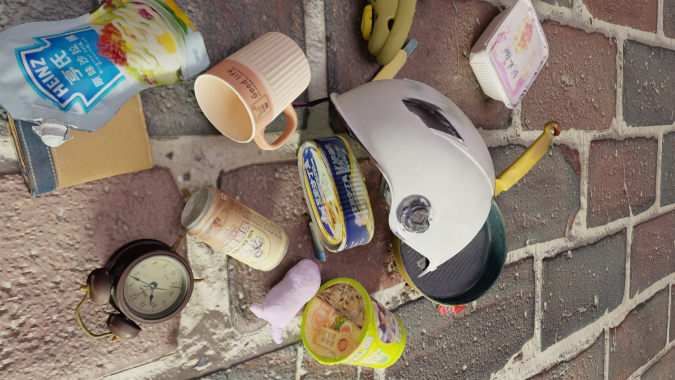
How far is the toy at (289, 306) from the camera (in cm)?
62.2
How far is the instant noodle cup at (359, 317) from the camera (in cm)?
66.2
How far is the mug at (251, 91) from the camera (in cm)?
54.6
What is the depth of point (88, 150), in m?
0.446
